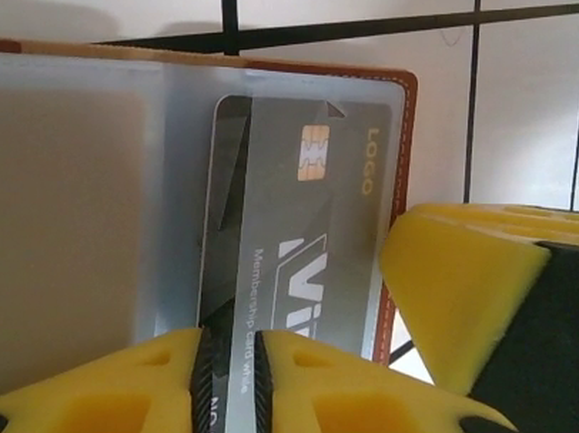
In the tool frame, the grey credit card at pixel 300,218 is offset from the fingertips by 1.3 centimeters to the right, 1.3 centimeters up and 2.2 centimeters forward.
